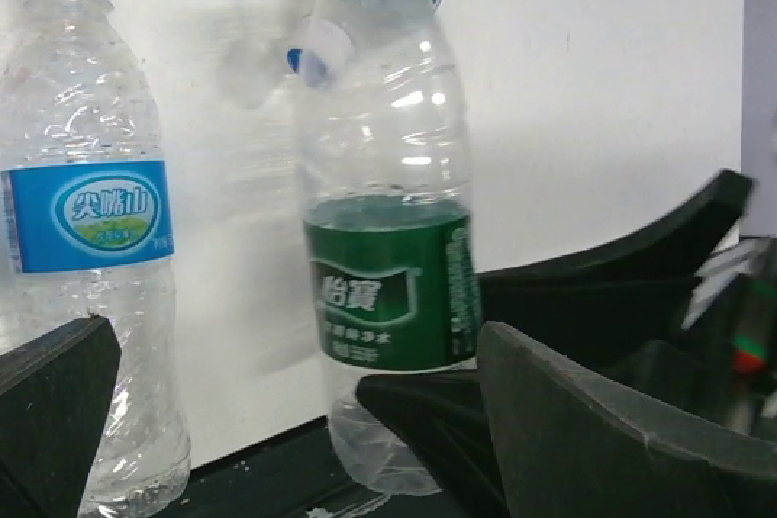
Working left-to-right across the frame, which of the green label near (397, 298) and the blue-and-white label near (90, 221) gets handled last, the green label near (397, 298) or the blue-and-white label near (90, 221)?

the green label

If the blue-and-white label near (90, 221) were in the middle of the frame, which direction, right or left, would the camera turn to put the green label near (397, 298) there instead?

right

